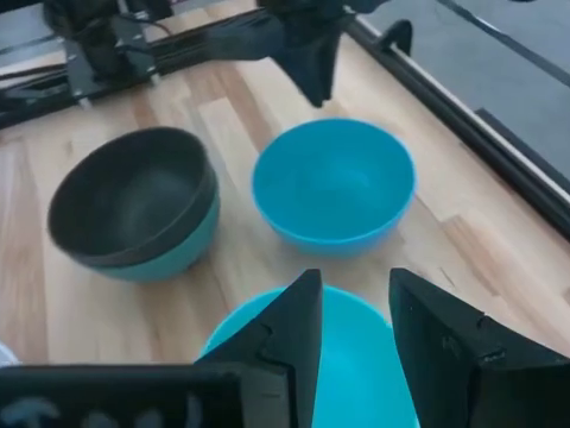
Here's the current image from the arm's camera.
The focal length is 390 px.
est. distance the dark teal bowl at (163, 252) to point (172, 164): 118 millimeters.
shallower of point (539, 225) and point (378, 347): Point (378, 347).
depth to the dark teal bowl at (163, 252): 328 millimeters.
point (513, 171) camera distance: 402 millimeters.
